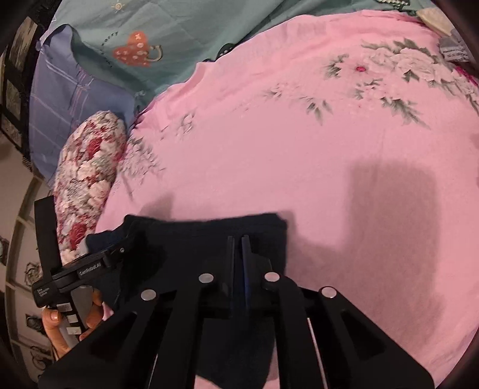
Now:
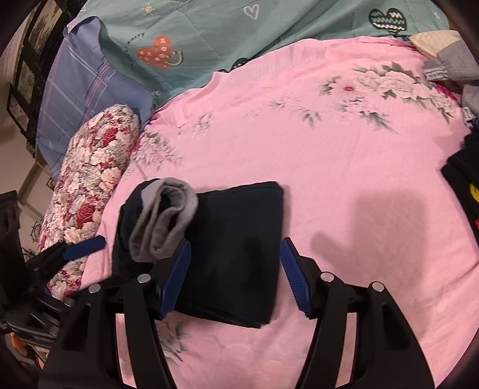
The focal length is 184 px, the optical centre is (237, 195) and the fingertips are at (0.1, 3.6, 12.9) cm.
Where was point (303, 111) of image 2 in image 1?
[306, 100]
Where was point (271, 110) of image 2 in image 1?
[264, 102]
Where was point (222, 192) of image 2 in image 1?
[205, 226]
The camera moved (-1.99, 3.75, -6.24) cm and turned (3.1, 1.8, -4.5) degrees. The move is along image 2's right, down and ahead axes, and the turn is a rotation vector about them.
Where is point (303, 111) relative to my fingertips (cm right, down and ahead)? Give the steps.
Same point in image 1: (306, 100)
Lens distortion: too large to triangulate
Estimated depth ≈ 27.0 cm
Right of the camera ≈ 11.1 cm
Down from the camera ≈ -13.9 cm
From the fingertips = (right, down, depth) - fingertips = (11.1, -13.9, 27.0) - (0.1, 3.6, 12.9) = (11.0, -17.5, 14.1) cm
Would the fingertips close on that exact spot? no
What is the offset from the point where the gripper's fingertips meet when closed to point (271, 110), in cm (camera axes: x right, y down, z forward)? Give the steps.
Same point in image 1: (264, 102)
Lens distortion: too large to triangulate
Estimated depth ≈ 30.8 cm
Right of the camera ≈ 6.2 cm
Down from the camera ≈ -15.4 cm
From the fingertips = (right, down, depth) - fingertips = (6.2, -15.4, 30.8) - (0.1, 3.6, 12.9) = (6.1, -19.0, 17.9) cm
Would the fingertips close on that exact spot? no
